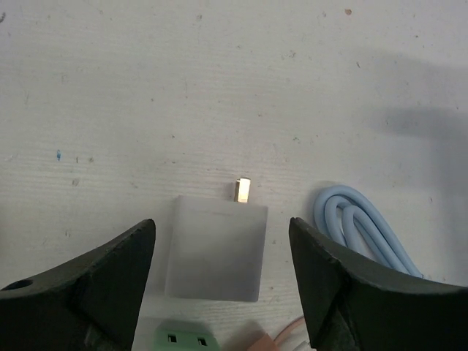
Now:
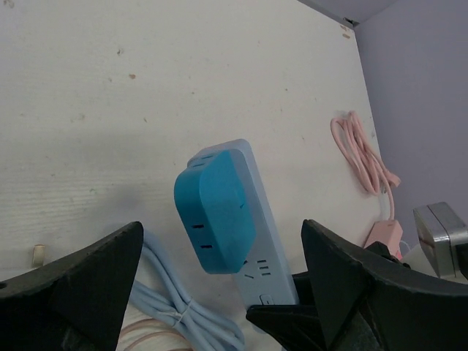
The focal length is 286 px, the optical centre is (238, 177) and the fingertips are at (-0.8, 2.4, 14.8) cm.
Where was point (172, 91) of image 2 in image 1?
[392, 32]
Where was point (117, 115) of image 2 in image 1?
[329, 56]
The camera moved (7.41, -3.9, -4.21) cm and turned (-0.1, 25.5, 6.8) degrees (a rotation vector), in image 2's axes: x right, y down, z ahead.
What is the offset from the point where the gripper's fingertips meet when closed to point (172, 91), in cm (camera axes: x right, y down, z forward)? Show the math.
Match in image 1: (392, 32)
Lens distortion: small
With the camera's turn undone = (392, 32) rotated by (0.1, -25.5, -6.8) degrees = (237, 39)
Shift in x = 237 - 172 = 65 px
Pixels from centre = 237 - 238 = -1 px
Depth = (focal length × move right - pixels from centre × move ahead) / shift = (286 × 7.41 - (-1) × (-4.21)) / 65 = (2119.26 - 4.21) / 65 = 2115.05 / 65 = 32.5 cm
Right of the camera = (x - centre x) × depth / focal length = (172 - 238) × 32.5 / 286 = -7.5 cm
Down from the camera = (y - centre y) × depth / focal length = (91 - 177) × 32.5 / 286 = -9.8 cm
From the fingertips = (right, down, depth) - fingertips = (-7.5, -9.8, 32.5) - (-0.8, 2.4, 14.8) = (-6.7, -12.2, 17.7) cm
Would the fingertips close on that exact spot? no
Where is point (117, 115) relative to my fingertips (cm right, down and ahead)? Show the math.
Match in image 1: (329, 56)
Lens distortion: small
With the camera's turn undone = (329, 56) rotated by (0.1, -25.5, -6.8) degrees = (184, 57)
Shift in x = 184 - 117 = 67 px
Pixels from centre = 184 - 238 = -54 px
Depth = (focal length × move right - pixels from centre × move ahead) / shift = (286 × 7.41 - (-54) × (-4.21)) / 67 = (2119.26 - 227.34) / 67 = 1891.92 / 67 = 28.2 cm
Right of the camera ≈ -12.1 cm
Down from the camera ≈ -6.2 cm
From the fingertips = (right, down, depth) - fingertips = (-12.1, -6.2, 28.2) - (-0.8, 2.4, 14.8) = (-11.3, -8.6, 13.4) cm
Would the fingertips close on that exact spot? no
